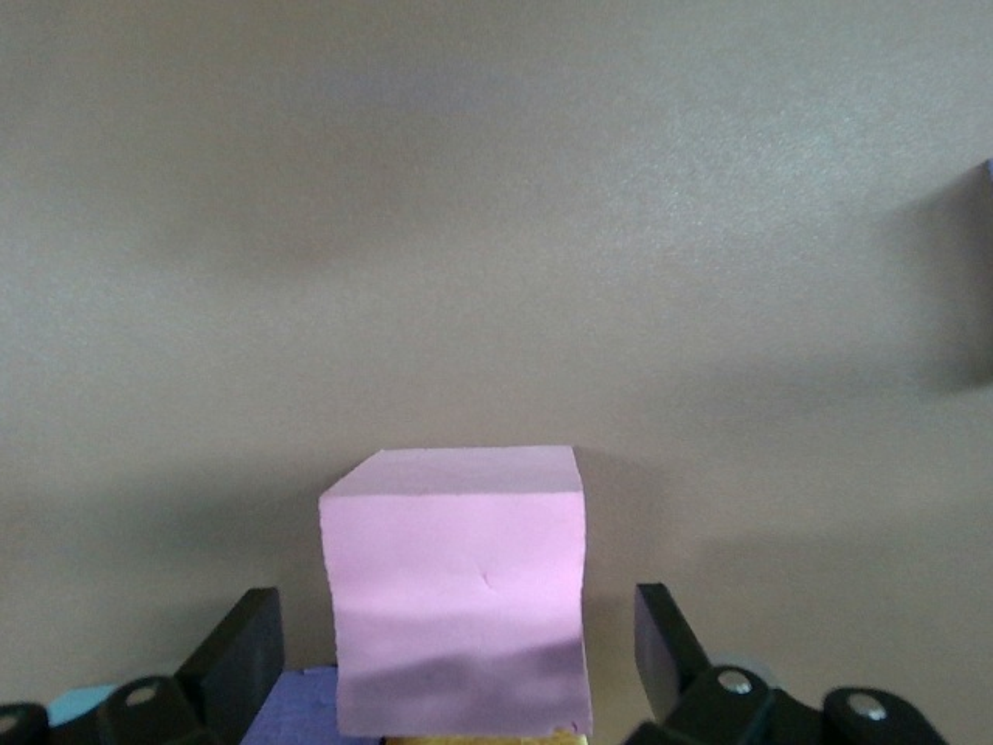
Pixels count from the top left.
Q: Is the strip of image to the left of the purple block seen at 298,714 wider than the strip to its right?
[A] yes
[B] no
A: B
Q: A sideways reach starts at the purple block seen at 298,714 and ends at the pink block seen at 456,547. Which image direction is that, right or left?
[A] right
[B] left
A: A
